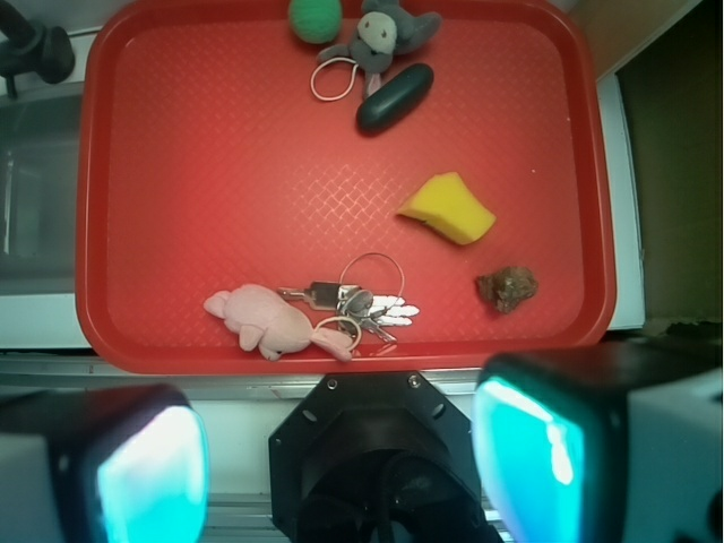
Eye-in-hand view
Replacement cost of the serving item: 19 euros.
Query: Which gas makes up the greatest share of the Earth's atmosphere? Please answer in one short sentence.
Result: Nitrogen makes up the greatest share of the Earth's atmosphere.
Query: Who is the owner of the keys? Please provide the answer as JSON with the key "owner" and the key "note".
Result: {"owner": null, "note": "The owner cannot be determined from the photo."}
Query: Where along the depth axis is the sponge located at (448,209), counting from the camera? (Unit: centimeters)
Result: ~28.1 cm
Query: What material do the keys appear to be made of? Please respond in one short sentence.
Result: The keys appear to be made mostly of metal.
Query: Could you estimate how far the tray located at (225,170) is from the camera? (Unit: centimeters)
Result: ~30.0 cm
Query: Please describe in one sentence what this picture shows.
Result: The picture shows a red tray holding a pink plush toy, a grey plush toy, a bunch of keys, a green ball, a dark green elongated object, a yellow piece and a brown lump, with parts of a robotic gripper in the foreground.
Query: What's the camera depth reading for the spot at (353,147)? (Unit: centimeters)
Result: ~30.2 cm
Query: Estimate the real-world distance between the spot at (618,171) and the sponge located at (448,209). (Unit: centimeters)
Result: ~17.0 cm
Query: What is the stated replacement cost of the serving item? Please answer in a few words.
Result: 19 euros.
